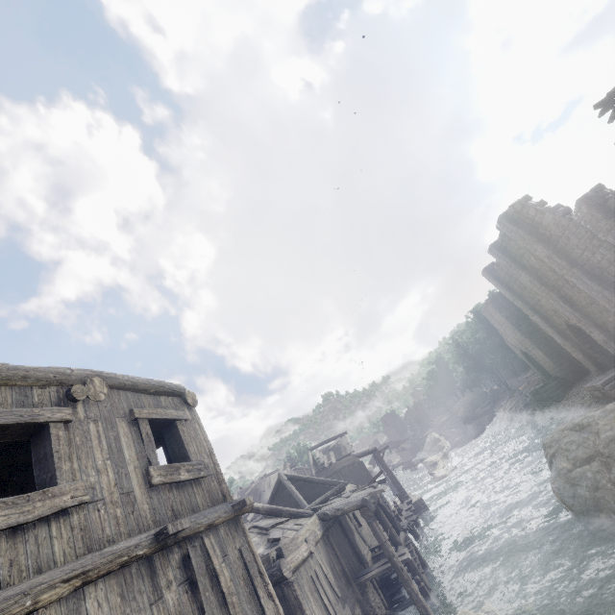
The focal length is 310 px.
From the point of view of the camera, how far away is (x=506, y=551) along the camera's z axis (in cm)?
1470

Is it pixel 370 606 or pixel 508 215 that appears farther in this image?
pixel 508 215

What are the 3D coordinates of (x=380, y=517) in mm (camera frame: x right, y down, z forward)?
(3659, 10589, 15508)

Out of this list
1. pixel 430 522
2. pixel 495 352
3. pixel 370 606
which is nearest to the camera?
pixel 370 606

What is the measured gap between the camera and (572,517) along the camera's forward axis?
542 inches

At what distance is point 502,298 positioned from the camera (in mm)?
33812

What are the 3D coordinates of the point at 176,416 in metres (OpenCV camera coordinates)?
(-2.71, 2.26, 6.36)

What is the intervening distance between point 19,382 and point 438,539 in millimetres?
25175

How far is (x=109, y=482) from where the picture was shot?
14.7 ft

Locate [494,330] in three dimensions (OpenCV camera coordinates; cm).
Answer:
(2517, 304, 4141)

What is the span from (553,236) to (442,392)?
5611cm

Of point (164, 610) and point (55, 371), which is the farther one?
point (55, 371)

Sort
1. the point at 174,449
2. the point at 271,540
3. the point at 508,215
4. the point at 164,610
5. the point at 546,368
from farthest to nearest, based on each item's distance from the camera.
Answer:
the point at 546,368 > the point at 508,215 > the point at 271,540 > the point at 174,449 > the point at 164,610

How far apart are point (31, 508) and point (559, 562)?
17.1 m

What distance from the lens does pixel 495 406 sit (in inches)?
1953

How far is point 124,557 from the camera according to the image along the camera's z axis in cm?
387

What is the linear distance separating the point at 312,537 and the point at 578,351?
25.7 meters

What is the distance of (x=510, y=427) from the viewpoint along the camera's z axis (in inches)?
1373

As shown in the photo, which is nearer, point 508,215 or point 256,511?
point 256,511

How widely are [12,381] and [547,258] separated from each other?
25.9 metres

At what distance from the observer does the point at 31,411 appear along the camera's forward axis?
4.21 m

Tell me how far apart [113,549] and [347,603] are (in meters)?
12.0

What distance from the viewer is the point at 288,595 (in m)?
9.32
